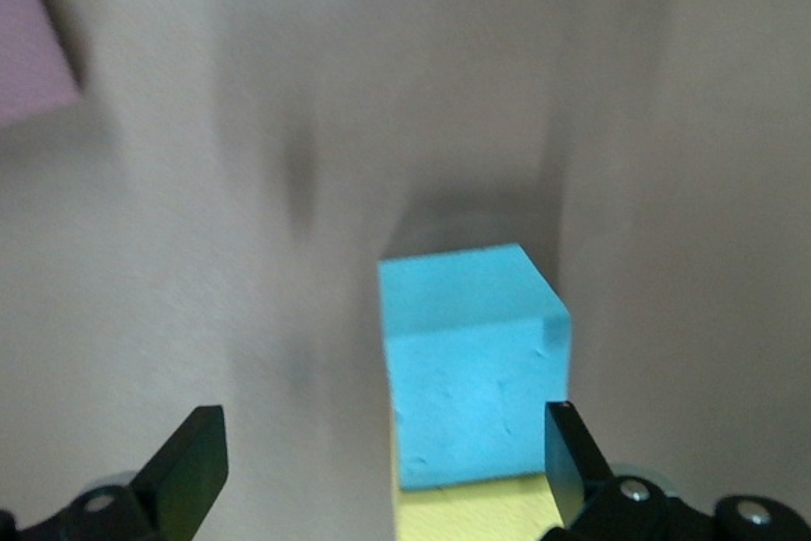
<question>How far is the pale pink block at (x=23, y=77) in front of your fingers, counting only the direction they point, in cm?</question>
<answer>1 cm</answer>
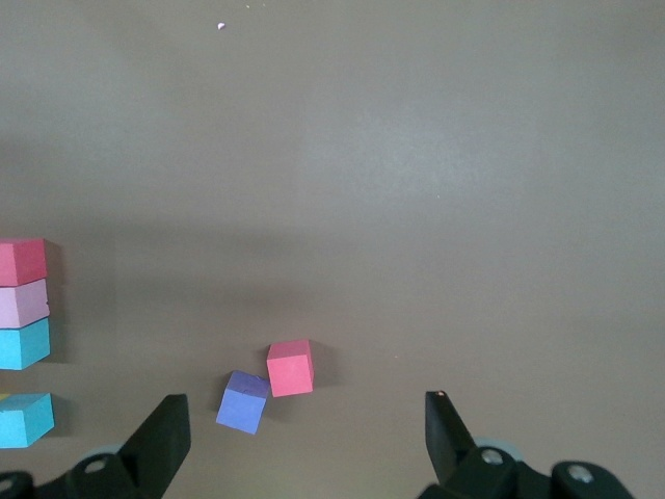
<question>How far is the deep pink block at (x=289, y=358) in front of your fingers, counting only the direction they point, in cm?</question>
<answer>40 cm</answer>
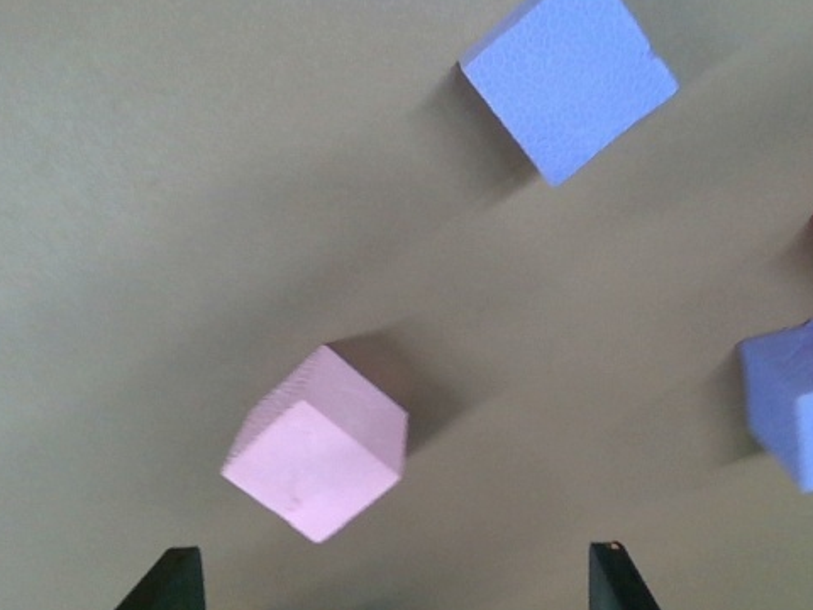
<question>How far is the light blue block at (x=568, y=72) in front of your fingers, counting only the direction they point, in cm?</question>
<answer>10 cm</answer>
